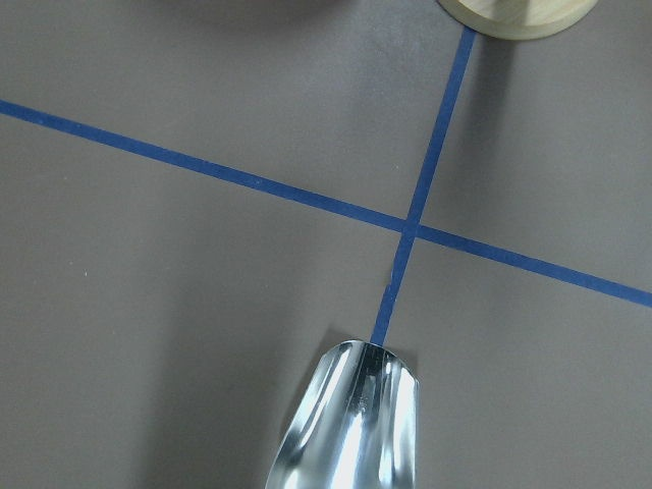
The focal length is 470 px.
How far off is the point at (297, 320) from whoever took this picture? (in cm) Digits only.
34.5
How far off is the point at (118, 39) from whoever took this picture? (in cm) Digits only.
35.4
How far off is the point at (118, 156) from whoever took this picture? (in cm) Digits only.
35.0
